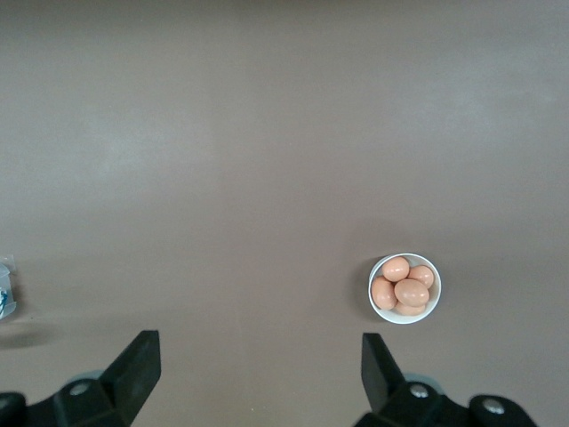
- Need the left-right offset of the egg at pixel x=396, y=269 wrt the fingertips. (in cm)
- With respect to the gripper tips, the lateral displacement of the egg at pixel x=396, y=269 is 19.0 cm right.
- What advance is still needed to bring the fingertips level with the egg at pixel x=396, y=269 in cm?
- Ignoring sideways offset, the egg at pixel x=396, y=269 is ahead of the fingertips along the approach axis by 38.0 cm.
